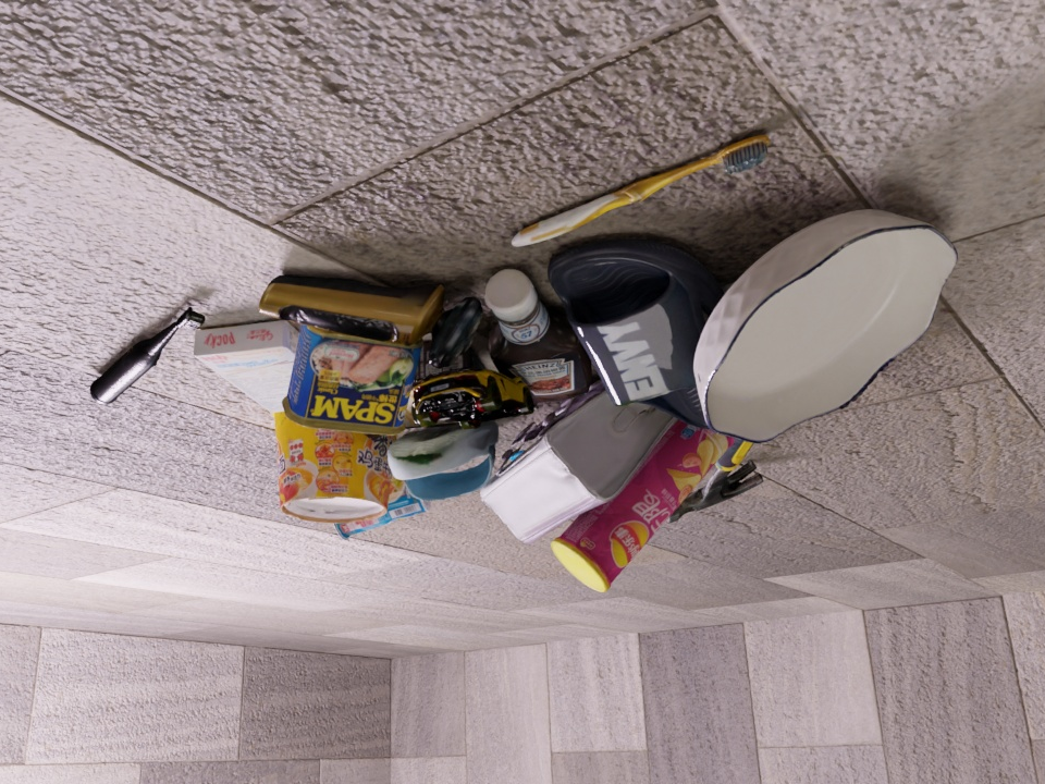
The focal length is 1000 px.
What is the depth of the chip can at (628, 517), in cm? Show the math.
Edges: (707, 429), (575, 578)
Real size across the view: about 20.0 cm
Size in the image = sqrt((707 - 575)^2 + (578 - 429)^2) = 199 px
Depth = focal length * real size / size in the image = 1000 * 20.0 / 199 = 100.5 cm
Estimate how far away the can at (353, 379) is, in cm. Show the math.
Edges: (294, 361), (415, 381)
Real size across the view: about 10.1 cm
Size in the image = sqrt((415 - 294)^2 + (381 - 361)^2) = 123 px
Depth = focal length * real size / size in the image = 1000 * 10.1 / 123 = 82.1 cm
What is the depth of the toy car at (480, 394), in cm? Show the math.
Edges: (411, 400), (532, 395)
Real size across the view: about 10.1 cm
Size in the image = sqrt((532 - 411)^2 + (400 - 395)^2) = 121 px
Depth = focal length * real size / size in the image = 1000 * 10.1 / 121 = 83.5 cm
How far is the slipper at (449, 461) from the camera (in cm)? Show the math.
Edges: (388, 462), (495, 450)
Real size across the view: about 11.0 cm
Size in the image = sqrt((495 - 388)^2 + (462 - 450)^2) = 108 px
Depth = focal length * real size / size in the image = 1000 * 11.0 / 108 = 101.9 cm
